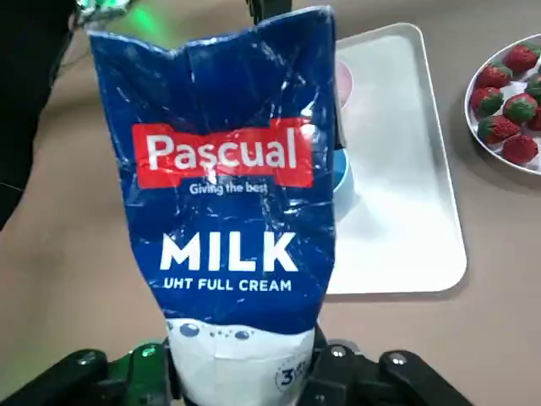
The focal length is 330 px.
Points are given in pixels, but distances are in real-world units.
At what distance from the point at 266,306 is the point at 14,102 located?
887 mm

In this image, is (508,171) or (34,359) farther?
(34,359)

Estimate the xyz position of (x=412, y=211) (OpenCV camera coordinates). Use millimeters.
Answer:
(165, 8, 382)

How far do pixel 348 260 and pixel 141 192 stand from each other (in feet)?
1.09

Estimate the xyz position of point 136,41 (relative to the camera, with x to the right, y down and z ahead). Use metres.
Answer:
(-0.035, -0.043, 0.085)

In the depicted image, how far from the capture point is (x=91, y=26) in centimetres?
82.4

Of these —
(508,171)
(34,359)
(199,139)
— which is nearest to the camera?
(199,139)

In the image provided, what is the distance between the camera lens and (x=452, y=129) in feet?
1.32

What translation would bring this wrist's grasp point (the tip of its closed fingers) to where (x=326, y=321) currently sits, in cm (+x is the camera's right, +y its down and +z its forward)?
(7.4, 8.4, 23.0)

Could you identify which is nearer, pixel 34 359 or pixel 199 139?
pixel 199 139

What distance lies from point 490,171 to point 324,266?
0.36m

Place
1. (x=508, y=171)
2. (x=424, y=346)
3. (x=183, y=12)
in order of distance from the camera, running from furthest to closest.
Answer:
(x=183, y=12)
(x=508, y=171)
(x=424, y=346)

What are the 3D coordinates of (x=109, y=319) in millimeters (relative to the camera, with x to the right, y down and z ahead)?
(-253, 179, 507)

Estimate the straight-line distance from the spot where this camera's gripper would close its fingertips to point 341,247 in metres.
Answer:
0.26

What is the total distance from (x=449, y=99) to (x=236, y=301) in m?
0.43

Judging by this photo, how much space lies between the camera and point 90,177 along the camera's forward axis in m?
0.64

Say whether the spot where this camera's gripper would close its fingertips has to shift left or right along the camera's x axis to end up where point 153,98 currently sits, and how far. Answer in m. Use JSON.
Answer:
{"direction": "left", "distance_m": 0.024}

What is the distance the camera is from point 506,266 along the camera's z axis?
1.102ft

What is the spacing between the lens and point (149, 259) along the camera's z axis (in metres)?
0.10

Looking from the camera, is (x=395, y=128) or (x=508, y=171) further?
(x=395, y=128)

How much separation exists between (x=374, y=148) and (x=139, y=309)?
410mm

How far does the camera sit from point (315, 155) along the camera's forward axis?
0.09 meters

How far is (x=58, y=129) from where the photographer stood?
731 mm

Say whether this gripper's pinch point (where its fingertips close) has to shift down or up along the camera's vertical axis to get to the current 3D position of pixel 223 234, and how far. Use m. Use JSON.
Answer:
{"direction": "up", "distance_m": 0.045}

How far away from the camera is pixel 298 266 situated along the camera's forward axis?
0.322ft

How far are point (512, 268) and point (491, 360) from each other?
0.09 metres

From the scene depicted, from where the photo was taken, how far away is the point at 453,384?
0.32 meters
